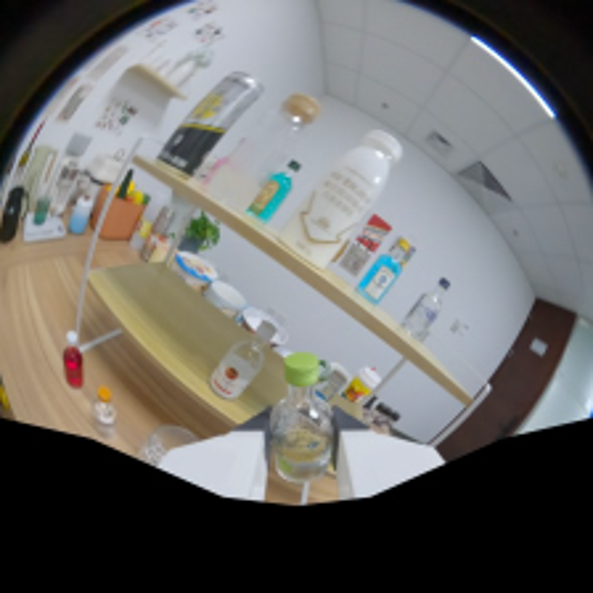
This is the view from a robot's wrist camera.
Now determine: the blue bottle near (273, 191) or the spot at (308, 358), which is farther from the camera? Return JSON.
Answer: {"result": "blue bottle near (273, 191)"}
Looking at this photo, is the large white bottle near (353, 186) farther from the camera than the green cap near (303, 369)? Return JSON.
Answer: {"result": true}
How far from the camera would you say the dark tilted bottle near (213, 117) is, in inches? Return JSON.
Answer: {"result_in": 6.8}
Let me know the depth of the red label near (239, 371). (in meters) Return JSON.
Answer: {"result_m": 0.216}
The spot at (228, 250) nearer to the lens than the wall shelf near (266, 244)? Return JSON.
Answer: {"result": false}
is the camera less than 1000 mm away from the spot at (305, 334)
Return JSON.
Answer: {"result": false}
